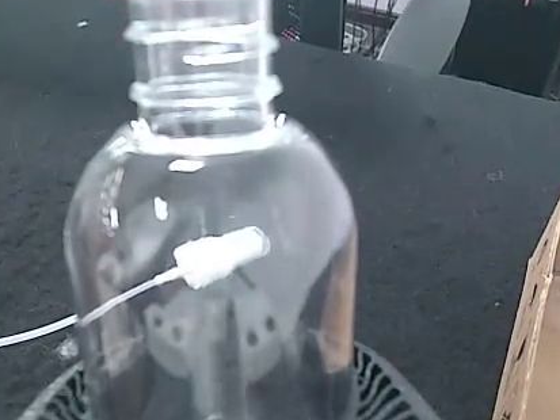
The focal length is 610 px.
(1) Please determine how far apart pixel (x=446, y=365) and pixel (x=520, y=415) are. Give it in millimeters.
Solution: roughly 62 millimetres
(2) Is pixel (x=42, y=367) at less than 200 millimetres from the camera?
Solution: nope
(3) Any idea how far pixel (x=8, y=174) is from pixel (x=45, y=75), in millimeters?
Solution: It comes to 95 millimetres.
